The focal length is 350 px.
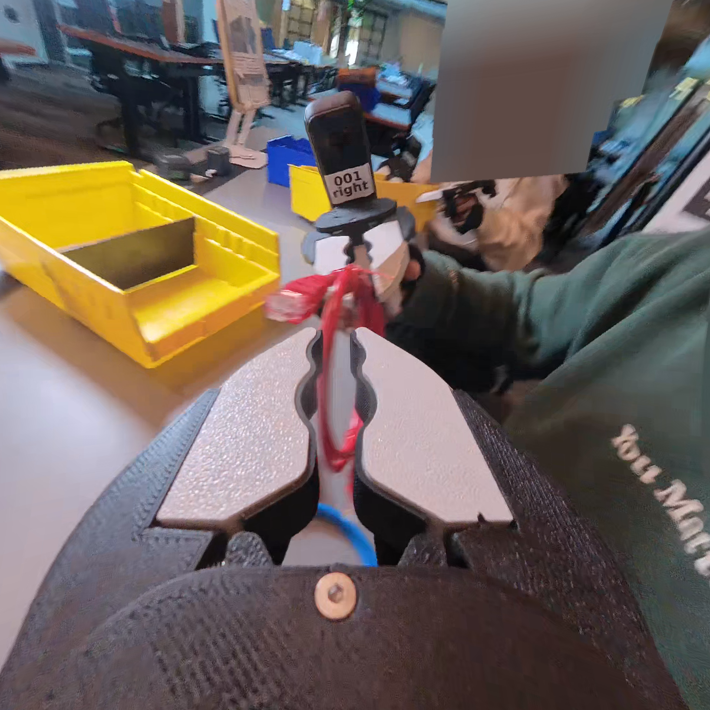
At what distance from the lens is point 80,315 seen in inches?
14.40

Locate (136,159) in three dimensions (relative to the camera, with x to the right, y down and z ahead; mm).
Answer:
(-1823, -1622, 2826)

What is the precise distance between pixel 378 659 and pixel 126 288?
511mm

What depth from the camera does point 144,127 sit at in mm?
3298

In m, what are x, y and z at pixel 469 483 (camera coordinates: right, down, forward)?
(0.023, 0.026, 0.072)

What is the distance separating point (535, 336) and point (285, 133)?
1.621 m

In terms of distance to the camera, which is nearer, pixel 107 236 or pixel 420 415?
pixel 420 415

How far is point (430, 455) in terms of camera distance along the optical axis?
0.077m

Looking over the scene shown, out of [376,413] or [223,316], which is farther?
[223,316]

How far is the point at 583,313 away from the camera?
370 millimetres

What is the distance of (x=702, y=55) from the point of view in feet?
15.432

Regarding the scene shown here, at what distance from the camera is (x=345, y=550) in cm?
27.5

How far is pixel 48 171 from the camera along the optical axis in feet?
1.376

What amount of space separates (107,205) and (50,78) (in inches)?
226.47

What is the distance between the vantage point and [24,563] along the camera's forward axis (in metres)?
0.218

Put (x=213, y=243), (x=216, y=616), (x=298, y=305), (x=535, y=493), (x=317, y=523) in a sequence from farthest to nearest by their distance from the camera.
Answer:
(x=213, y=243) → (x=317, y=523) → (x=298, y=305) → (x=535, y=493) → (x=216, y=616)

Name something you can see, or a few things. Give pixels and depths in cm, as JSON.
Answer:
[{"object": "grey table", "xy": [11, 436], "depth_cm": 27.4}, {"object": "yellow bin", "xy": [115, 246], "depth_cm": 39.6}]

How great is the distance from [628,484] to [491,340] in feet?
0.725
